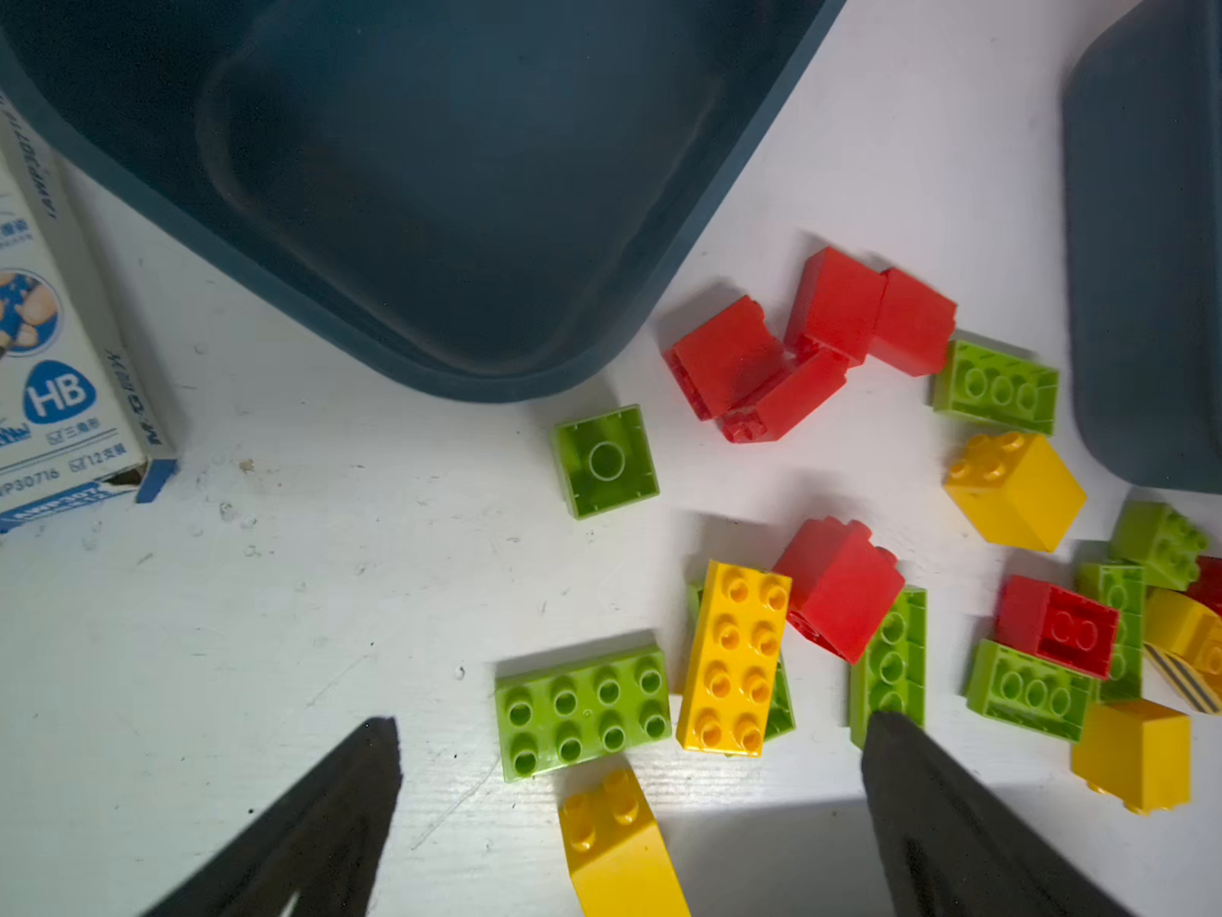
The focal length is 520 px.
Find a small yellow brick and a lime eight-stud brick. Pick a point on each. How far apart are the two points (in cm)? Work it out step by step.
Small yellow brick: pixel (616, 841), depth ≈ 17.3 cm
Lime eight-stud brick: pixel (584, 710), depth ≈ 19.1 cm
Difference across the image ≈ 3.5 cm
Depth difference = 19.1 - 17.3 = 1.8 cm
Total distance = √(difference across the image² + depth difference²) = √(3.5² + 1.8²) = 3.9 cm
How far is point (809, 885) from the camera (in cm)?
22.5
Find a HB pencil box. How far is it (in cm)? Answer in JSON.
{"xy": [32, 334], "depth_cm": 14.5}
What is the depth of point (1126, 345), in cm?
24.3
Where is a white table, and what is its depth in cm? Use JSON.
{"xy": [270, 595], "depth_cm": 17.3}
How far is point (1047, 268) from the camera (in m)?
0.269
